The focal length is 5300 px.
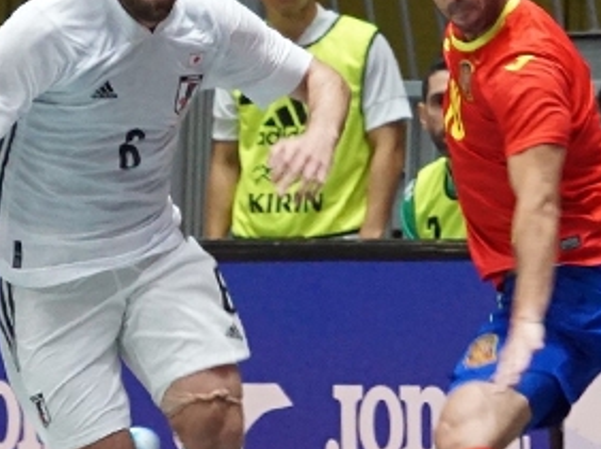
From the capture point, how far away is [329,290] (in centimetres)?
1737

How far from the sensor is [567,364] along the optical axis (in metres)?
13.4

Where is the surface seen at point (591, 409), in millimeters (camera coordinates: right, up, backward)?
(926, -590, -16887)

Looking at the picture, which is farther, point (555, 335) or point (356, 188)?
point (356, 188)

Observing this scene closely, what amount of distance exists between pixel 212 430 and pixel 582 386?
1048 mm

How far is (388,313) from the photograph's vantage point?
17237 mm

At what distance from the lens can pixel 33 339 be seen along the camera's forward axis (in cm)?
1436

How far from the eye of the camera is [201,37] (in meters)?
14.1

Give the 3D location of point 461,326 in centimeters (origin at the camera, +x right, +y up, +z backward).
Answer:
(52, -33, -1709)

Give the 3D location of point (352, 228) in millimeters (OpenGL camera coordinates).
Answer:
(179, -15, -18179)

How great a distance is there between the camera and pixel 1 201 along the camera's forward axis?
46.7 ft

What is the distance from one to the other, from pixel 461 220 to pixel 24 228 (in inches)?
167

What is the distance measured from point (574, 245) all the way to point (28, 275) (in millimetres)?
1675

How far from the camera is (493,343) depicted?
13243 millimetres

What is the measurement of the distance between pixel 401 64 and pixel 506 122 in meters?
16.3

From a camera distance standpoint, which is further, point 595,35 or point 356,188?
point 595,35

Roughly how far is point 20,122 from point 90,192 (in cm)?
27

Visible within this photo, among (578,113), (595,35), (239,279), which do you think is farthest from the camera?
(595,35)

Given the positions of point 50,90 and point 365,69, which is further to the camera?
point 365,69

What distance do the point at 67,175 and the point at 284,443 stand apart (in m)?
3.50

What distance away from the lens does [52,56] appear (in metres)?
13.6

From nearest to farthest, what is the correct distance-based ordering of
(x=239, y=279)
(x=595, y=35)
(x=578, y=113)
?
1. (x=578, y=113)
2. (x=239, y=279)
3. (x=595, y=35)

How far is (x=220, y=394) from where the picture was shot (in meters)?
14.0
